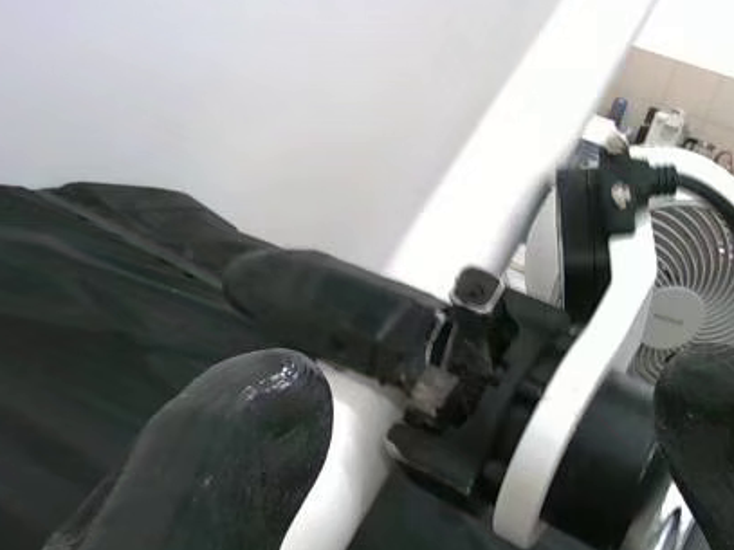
Of the surface at column 175, row 476 and the surface at column 69, row 298, the lower depth value goes to the surface at column 175, row 476.
Along the optical axis, the surface at column 55, row 431 is offset behind the surface at column 406, row 403 by 7.3 inches.
The distance between the camera and the surface at column 305, row 339 comes out to 7.7 inches.
